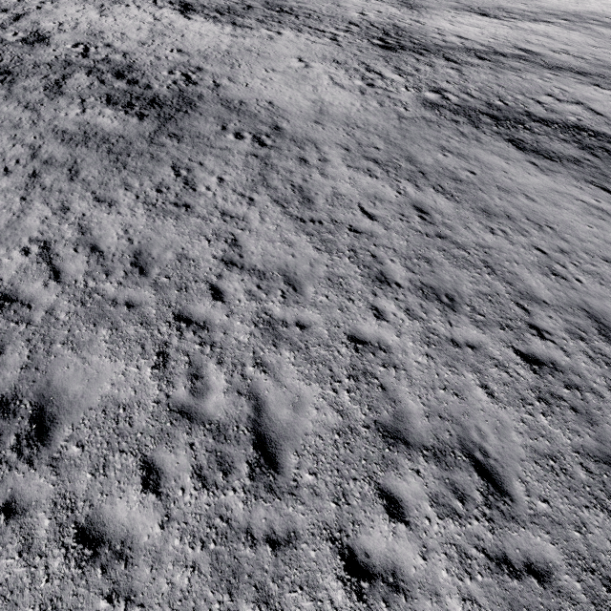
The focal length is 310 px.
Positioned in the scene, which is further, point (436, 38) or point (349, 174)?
point (436, 38)

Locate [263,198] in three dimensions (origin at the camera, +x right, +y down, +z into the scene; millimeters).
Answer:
(-1462, -3697, 10516)

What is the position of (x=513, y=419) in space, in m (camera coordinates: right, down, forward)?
(4.27, 2.35, 6.28)

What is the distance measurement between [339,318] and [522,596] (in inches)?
219

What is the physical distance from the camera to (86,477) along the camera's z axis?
5098mm

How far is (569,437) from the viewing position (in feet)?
20.1

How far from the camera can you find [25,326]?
677 centimetres

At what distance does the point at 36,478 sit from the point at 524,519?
820cm

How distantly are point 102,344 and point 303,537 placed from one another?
5.52 metres

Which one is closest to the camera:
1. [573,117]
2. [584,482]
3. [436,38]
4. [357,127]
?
[584,482]

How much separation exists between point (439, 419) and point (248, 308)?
486 centimetres

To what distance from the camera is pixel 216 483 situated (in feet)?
17.0

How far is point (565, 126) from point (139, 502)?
2477 cm

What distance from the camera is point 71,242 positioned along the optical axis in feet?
27.8

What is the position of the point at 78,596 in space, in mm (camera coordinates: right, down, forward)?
(-3143, 4029, 4234)

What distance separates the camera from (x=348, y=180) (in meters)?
11.6

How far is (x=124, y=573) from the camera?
4414 millimetres

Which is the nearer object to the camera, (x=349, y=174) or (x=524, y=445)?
(x=524, y=445)

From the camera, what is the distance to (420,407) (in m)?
6.30

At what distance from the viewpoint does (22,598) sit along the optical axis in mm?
4184

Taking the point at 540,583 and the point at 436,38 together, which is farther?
the point at 436,38

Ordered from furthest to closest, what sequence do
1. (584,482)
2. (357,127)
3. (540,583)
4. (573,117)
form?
1. (573,117)
2. (357,127)
3. (584,482)
4. (540,583)

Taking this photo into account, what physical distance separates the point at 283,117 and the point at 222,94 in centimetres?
401
